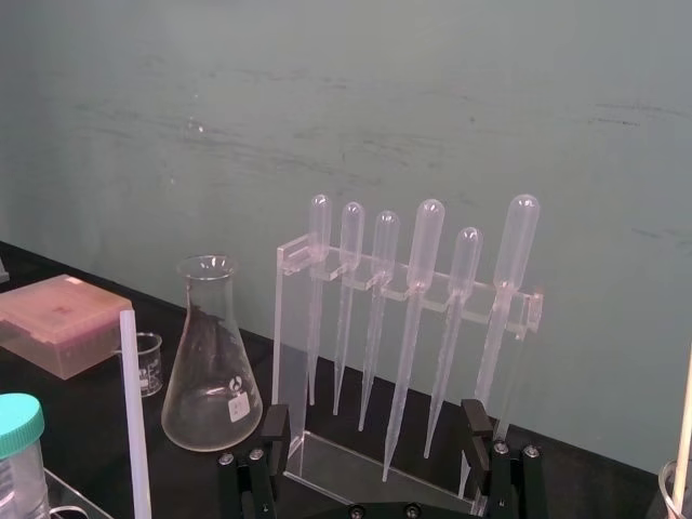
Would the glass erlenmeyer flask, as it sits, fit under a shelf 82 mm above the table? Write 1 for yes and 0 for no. 0
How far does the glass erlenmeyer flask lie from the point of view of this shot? 336 mm
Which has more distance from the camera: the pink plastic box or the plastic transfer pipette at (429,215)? The pink plastic box
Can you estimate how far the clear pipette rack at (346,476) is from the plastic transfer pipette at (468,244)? 217 mm
